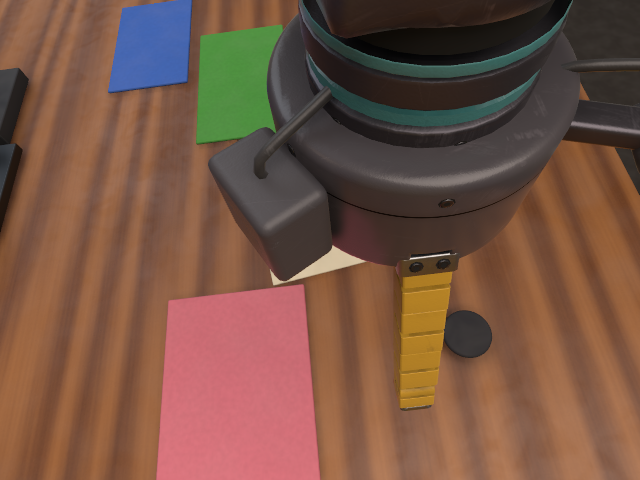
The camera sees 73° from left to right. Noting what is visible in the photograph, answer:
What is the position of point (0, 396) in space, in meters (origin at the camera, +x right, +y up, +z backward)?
(-0.305, -0.150, -0.417)

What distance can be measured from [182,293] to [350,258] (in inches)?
6.98

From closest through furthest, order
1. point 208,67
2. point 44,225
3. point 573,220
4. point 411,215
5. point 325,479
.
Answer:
point 411,215
point 325,479
point 573,220
point 44,225
point 208,67

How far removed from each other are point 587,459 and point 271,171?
1.261ft

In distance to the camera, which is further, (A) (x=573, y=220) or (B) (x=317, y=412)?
(A) (x=573, y=220)

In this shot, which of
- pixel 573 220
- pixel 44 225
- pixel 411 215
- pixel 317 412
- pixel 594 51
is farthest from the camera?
pixel 594 51

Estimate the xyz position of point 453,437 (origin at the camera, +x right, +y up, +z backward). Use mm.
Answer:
(113, -167, -370)

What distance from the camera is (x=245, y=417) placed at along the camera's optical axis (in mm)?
386

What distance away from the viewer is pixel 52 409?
407 mm

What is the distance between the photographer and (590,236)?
1.453ft

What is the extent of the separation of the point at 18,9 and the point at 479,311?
822 millimetres

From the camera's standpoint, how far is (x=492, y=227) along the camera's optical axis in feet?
0.44

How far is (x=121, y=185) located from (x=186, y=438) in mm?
301

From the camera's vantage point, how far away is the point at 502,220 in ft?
0.44

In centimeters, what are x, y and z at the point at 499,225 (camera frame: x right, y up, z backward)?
(5.6, 0.5, -13.6)

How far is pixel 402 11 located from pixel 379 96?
0.02 meters

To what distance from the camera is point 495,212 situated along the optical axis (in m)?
0.12

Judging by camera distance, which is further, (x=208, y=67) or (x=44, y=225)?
(x=208, y=67)

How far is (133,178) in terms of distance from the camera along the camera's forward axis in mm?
524

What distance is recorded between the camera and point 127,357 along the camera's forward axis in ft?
1.39

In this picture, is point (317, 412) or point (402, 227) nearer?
point (402, 227)

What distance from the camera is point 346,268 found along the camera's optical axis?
448 millimetres

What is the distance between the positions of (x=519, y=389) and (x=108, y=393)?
0.38m
